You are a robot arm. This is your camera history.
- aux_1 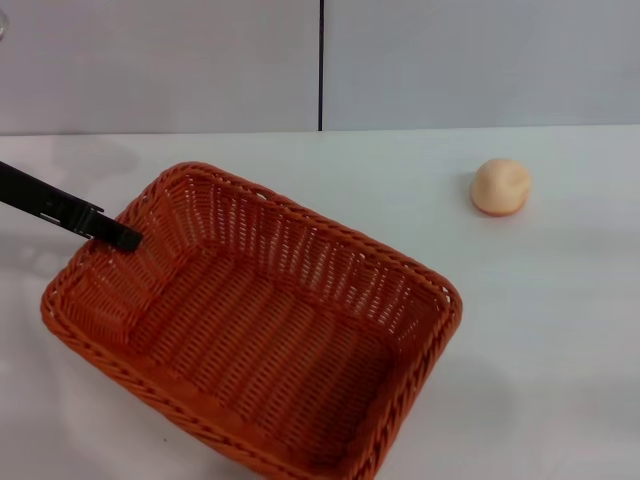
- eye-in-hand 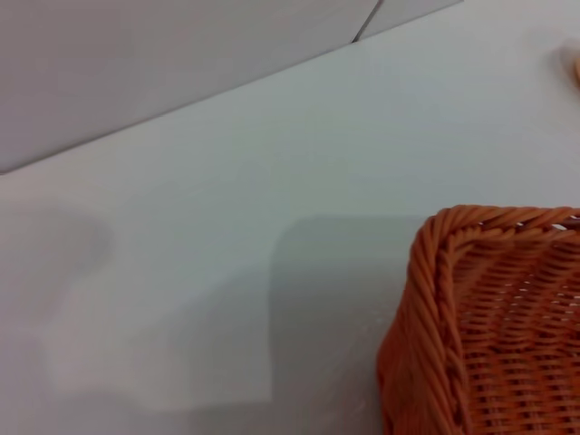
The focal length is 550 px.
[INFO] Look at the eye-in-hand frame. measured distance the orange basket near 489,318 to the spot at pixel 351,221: 3 inches
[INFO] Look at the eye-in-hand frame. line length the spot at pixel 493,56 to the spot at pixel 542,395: 9 inches
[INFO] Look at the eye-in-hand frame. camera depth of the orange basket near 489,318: 11 inches
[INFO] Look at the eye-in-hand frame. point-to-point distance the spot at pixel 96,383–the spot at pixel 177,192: 4 inches
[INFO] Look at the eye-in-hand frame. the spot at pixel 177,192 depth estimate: 11 inches
